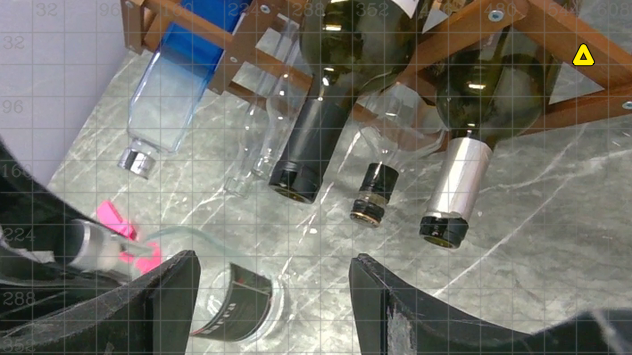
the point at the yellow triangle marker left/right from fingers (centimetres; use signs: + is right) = +17.2
